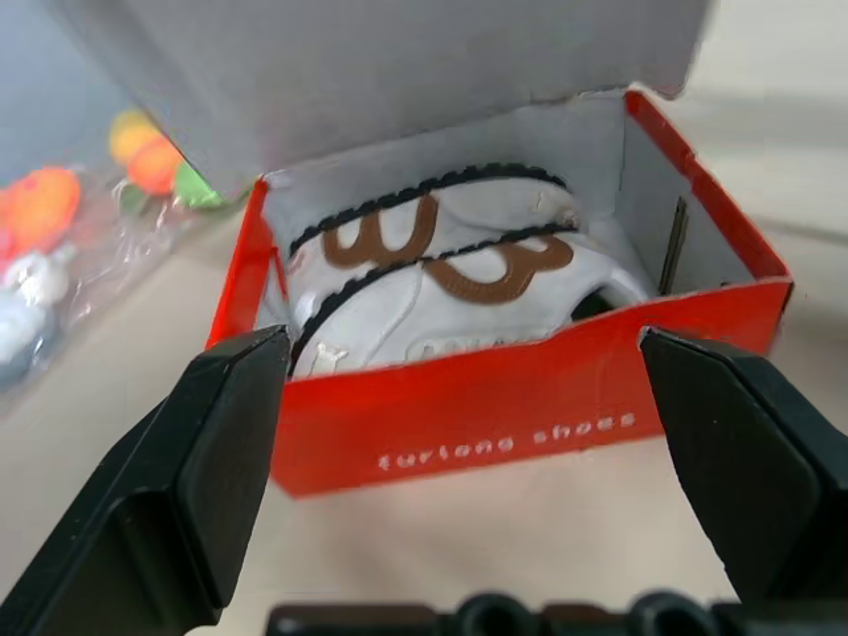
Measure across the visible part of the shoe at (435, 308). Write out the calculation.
Real span ~ 12.9 cm
Edges: (303, 336), (623, 270)
Apparent span = sqrt((623 - 303)**2 + (336 - 270)**2) = 327 px
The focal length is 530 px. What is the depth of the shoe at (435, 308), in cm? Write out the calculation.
Distance from the camera = focal length * real span / apparent span = 530 * 12.9 / 327 = 20.9 cm
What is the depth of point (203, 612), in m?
0.068
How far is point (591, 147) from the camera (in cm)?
25.3
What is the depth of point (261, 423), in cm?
8.5
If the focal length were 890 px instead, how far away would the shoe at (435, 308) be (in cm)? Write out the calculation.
Distance from the camera = focal length * real span / apparent span = 890 * 12.9 / 327 = 35.1 cm
